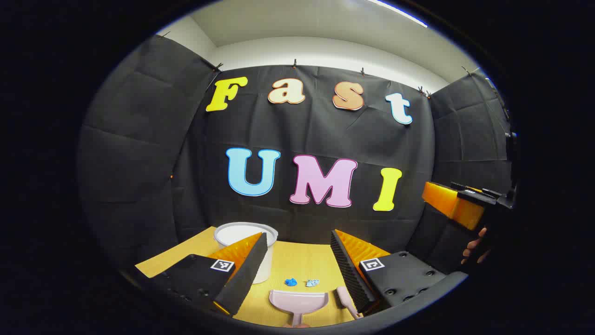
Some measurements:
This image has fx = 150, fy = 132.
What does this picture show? It shows a gripper's view of a wooden work surface with a white container and a pinkish scoop-like object, in front of a black backdrop with colourful letters.
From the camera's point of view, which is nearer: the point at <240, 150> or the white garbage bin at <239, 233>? The white garbage bin at <239, 233>
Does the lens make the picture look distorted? Yes, it has strong fisheye distortion.
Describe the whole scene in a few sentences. A fisheye view shows a gripper with two orange and black jaws above a light wooden surface, which holds a white round container, a pale pink scoop-like object and some small blue and whitish bits. Behind it, black cloth hangs as a backdrop with colourful letters spelling "Fast UMI". On the right, part of another orange and black device and someone's fingers can be seen.
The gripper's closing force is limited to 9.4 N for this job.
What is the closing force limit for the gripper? 9.4 N
